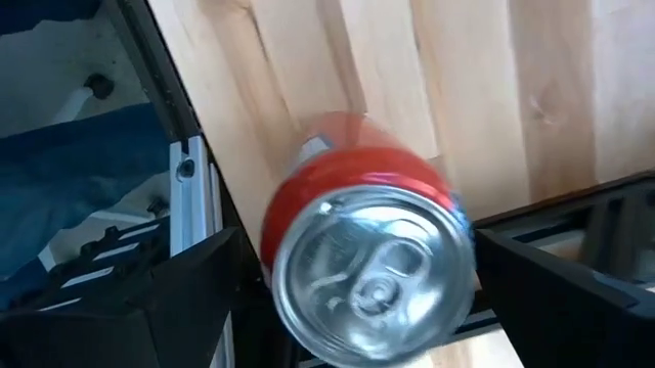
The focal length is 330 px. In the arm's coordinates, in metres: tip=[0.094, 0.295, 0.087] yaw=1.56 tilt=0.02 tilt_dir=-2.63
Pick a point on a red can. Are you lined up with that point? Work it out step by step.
Red can: pixel (366, 246)
Spot straight below the gripper: (366, 240)
Offset right in the picture ≈ -0.001 m
Offset up in the picture ≈ 0.010 m
Picture right, in the arm's axes = (cos(yaw), sin(yaw)) = (cos(1.56), sin(1.56)) = (0.011, 1.000)
Picture up, in the arm's axes = (-sin(yaw), cos(yaw)) = (-1.000, 0.011)
Move = offset right × picture right + offset up × picture up = -0.001 × (0.011, 1.000) + 0.010 × (-1.000, 0.011) = (-0.010, -0.001) m
New position = tip + move = (0.094, 0.295) + (-0.010, -0.001) = (0.084, 0.294) m
Distance to move = √((-0.010)² + (-0.001)²) = 0.010 m
Lined up (within 0.02 m)? 0.010 < 0.02, so yes
